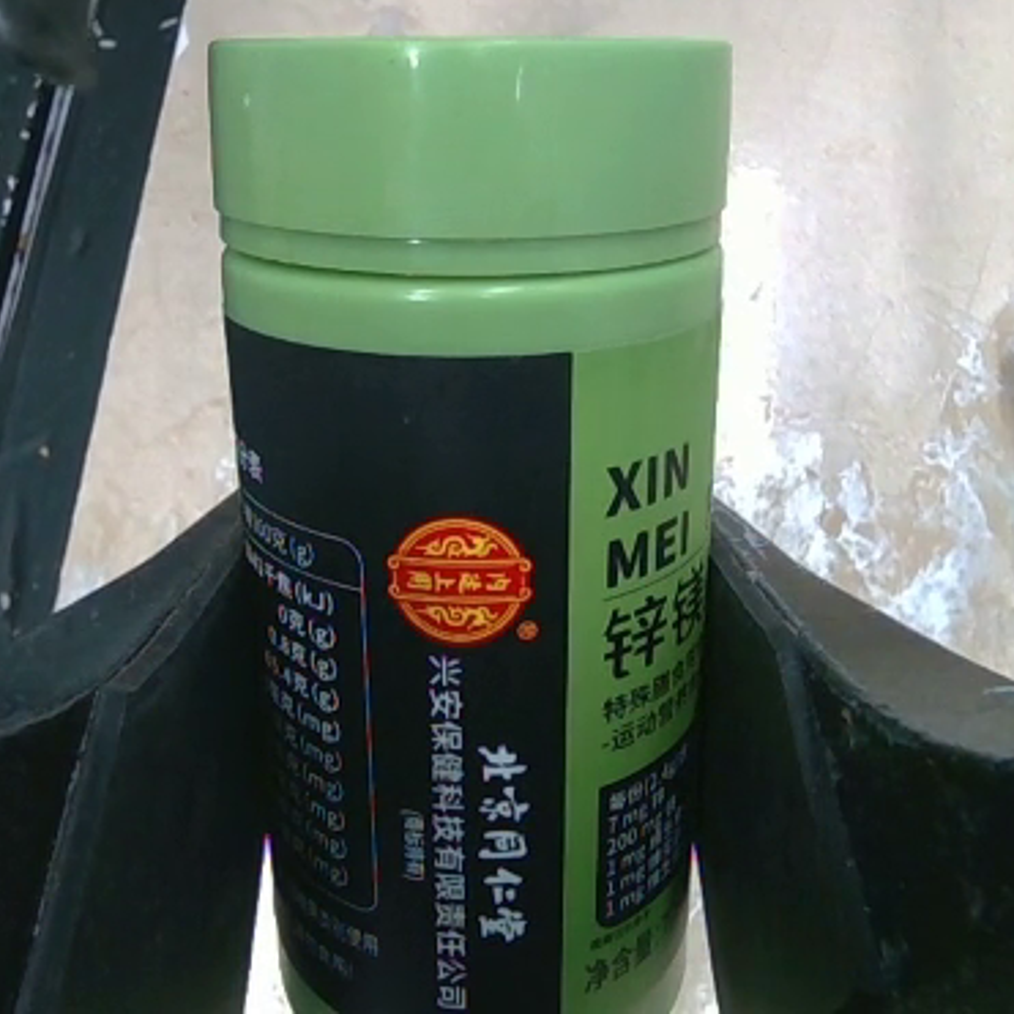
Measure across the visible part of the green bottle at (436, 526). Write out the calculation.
Physical size ≈ 4.5 cm
Endpoints: (247, 526), (709, 526)
Size in pixels = 709 − 247 = 462 px
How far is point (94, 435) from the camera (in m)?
0.315
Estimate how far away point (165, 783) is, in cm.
8.6
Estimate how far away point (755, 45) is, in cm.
33.9
